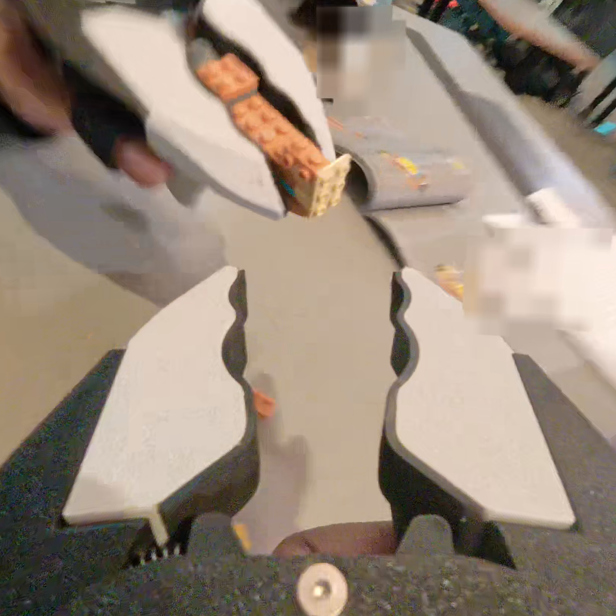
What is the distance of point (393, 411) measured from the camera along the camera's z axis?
0.255 ft

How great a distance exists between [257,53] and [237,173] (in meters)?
0.054

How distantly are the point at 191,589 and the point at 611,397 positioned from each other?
39.5 centimetres

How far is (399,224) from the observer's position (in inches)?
13.93

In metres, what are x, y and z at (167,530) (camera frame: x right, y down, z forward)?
(-0.021, 0.034, 0.065)

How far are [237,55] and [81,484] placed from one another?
162 mm

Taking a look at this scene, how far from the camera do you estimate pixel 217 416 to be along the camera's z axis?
0.253 feet

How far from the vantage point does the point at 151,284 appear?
246 mm

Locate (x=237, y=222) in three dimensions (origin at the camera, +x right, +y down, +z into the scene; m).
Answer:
(-0.050, -0.061, 0.301)

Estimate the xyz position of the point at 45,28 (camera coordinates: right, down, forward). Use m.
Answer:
(-0.086, -0.092, 0.140)

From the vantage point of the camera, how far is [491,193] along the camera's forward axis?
0.480 metres

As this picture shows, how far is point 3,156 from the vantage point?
25.7 centimetres

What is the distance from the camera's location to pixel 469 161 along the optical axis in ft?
1.672

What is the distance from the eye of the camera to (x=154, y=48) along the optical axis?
15.1 centimetres

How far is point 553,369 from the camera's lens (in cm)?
33.2
